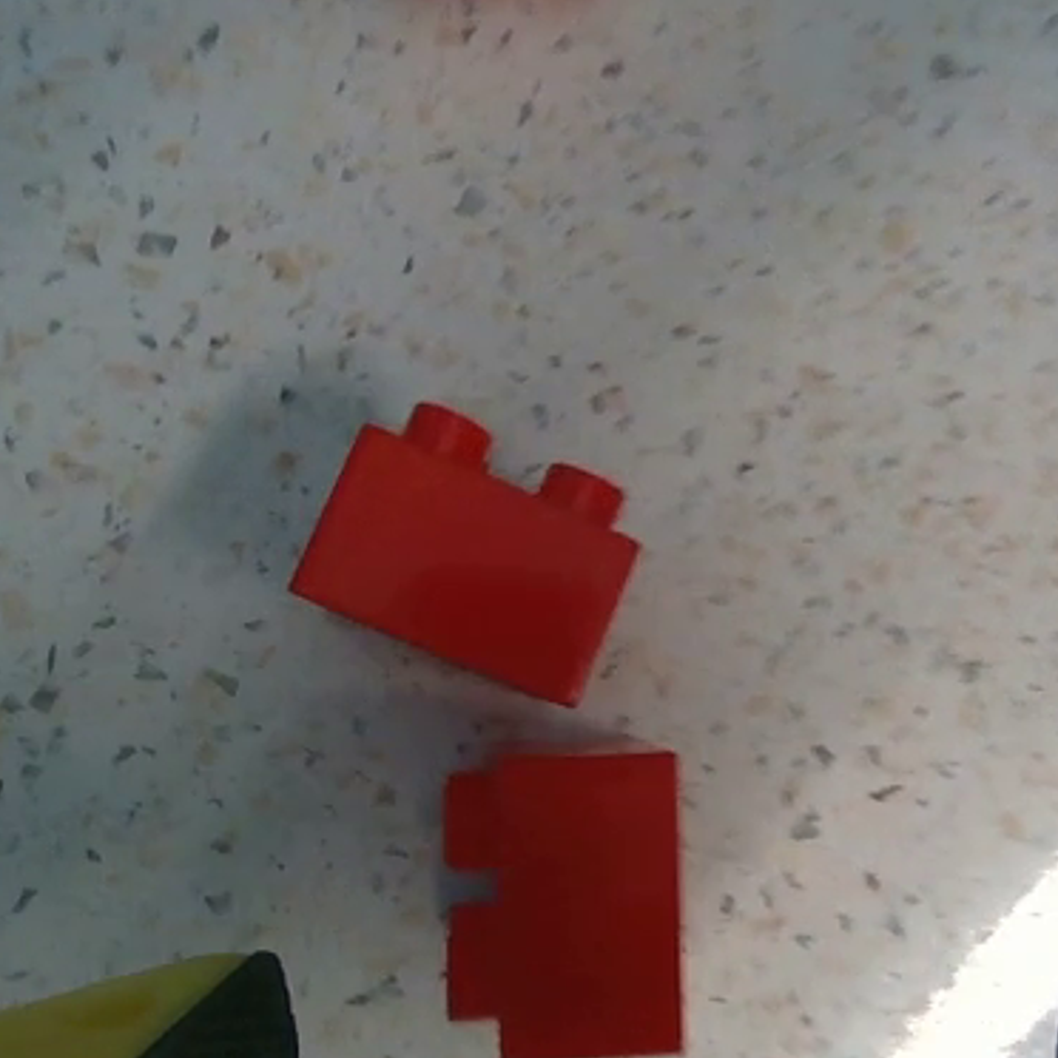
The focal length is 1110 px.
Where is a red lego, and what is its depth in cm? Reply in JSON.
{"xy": [501, 575], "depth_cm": 11.5}
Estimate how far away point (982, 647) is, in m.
0.156
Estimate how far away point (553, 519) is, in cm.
11.6
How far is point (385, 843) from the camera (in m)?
0.141
